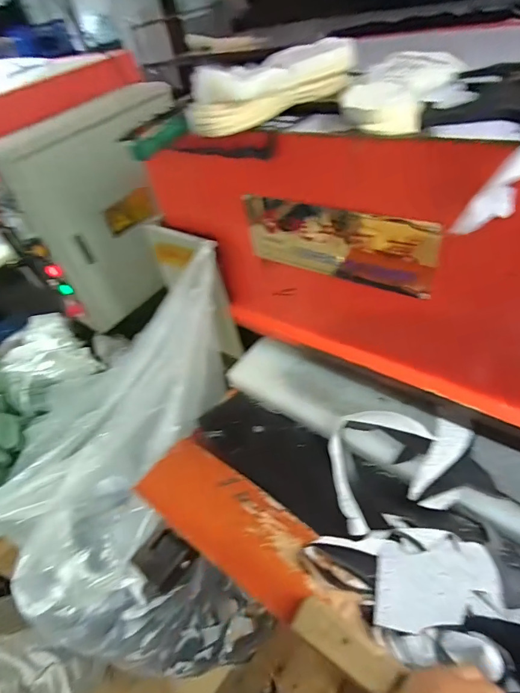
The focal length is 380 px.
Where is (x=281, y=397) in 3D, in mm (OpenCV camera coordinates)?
(38, 89, 669)

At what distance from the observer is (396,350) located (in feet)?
2.104

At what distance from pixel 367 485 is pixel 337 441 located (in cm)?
7.4

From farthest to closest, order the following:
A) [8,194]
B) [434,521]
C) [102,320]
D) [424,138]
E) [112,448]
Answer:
[102,320], [8,194], [112,448], [434,521], [424,138]

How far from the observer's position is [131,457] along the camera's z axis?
0.697 m

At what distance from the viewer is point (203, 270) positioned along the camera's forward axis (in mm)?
634

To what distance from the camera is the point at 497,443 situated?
53.1 cm

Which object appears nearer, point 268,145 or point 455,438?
point 268,145

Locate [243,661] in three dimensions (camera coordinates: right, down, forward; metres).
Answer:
(-0.049, 0.926, 1.127)

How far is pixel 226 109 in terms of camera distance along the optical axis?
0.469 m

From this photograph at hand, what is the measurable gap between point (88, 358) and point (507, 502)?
1.159 meters

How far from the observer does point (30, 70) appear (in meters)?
1.330

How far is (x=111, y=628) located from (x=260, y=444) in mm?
474

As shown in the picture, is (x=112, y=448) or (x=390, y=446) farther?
(x=112, y=448)

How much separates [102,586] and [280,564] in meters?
0.412

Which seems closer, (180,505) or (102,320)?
(180,505)

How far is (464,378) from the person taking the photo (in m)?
0.608

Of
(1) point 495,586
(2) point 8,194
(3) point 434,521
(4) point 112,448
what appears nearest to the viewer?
(1) point 495,586

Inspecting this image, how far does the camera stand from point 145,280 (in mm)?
1117

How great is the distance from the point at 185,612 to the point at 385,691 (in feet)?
2.103

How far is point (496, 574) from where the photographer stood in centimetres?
44.7

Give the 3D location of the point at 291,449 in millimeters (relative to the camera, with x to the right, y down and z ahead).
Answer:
(51, 167, 619)

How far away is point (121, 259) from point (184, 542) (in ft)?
2.555
